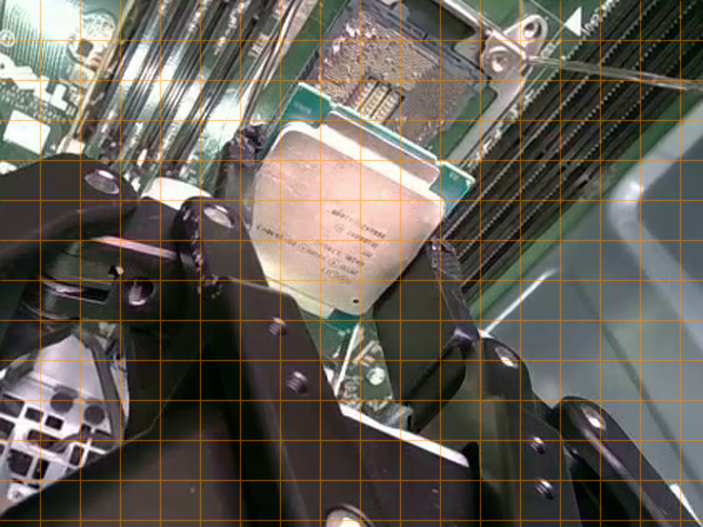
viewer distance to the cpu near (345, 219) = 0.146 m
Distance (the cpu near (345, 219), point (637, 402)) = 0.107 m
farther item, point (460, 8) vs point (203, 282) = Point (460, 8)
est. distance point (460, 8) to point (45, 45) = 0.128 m
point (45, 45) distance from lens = 0.191 m
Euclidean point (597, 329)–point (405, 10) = 0.119 m
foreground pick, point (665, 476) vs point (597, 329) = Point (665, 476)
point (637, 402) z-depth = 0.191 m
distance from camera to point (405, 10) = 0.192 m
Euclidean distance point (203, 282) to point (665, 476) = 0.141 m
